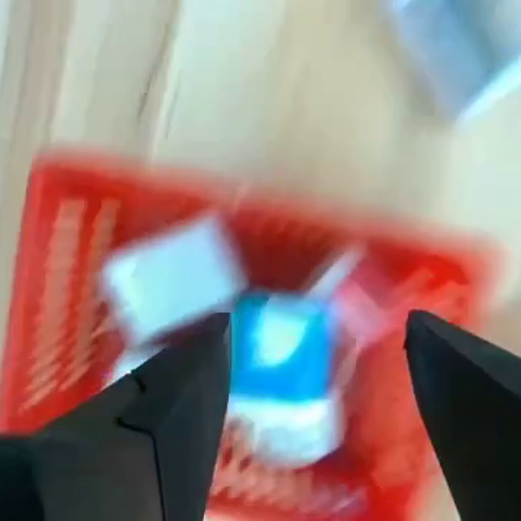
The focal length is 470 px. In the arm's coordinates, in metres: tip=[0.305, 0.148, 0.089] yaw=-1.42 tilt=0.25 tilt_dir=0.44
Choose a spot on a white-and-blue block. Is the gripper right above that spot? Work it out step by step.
White-and-blue block: pixel (284, 353)
Spot straight below the gripper: (326, 284)
Error right in the picture ≈ -0.014 m
Error up in the picture ≈ -0.018 m
Picture right, in the arm's axes = (cos(yaw), sin(yaw)) = (cos(-1.42), sin(-1.42)) = (0.150, -0.989)
Picture up, in the arm's axes = (-sin(yaw), cos(yaw)) = (0.989, 0.150)
Move = error right × picture right + error up × picture up = -0.014 × (0.150, -0.989) + (-0.018) × (0.989, 0.150) = (-0.020, 0.011) m
Goal = tip + move = (0.305, 0.148) + (-0.020, 0.011) = (0.285, 0.159) m
Length of the move = √((-0.020)² + 0.011²) = 0.023 m
Lined up (within 0.02 m)? 0.023 ≥ 0.02, so no
